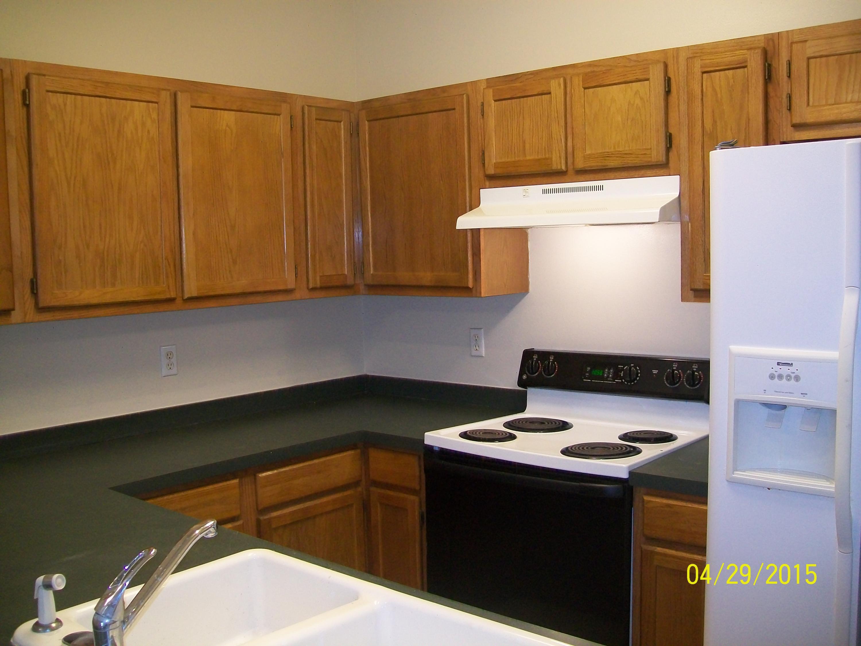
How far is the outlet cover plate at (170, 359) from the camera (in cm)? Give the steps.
Edges: (167, 345), (169, 375)
Real span ≈ 11.3 cm
Apparent span = sqrt((169 - 167)^2 + (375 - 345)^2) = 30 px
Focal length ≈ 840 px
Distance from the camera = focal length * real span / apparent span = 840 * 11.3 / 30 = 316.4 cm
